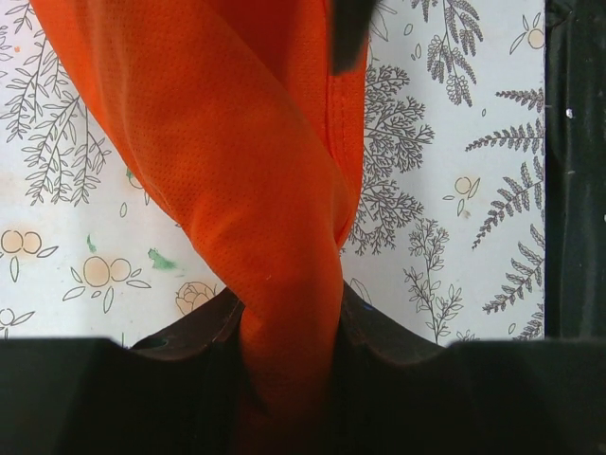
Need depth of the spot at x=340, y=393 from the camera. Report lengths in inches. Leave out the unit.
3.3
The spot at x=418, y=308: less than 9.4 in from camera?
Yep.
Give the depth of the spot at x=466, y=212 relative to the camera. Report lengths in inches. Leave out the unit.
6.4
